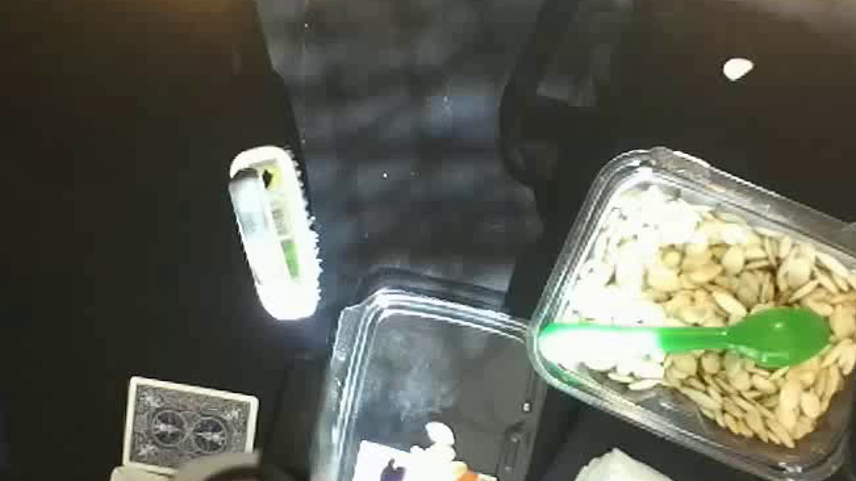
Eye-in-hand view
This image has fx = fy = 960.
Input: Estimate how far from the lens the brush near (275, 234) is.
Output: 53.9 centimeters
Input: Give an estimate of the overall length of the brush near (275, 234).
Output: 10.3 centimeters
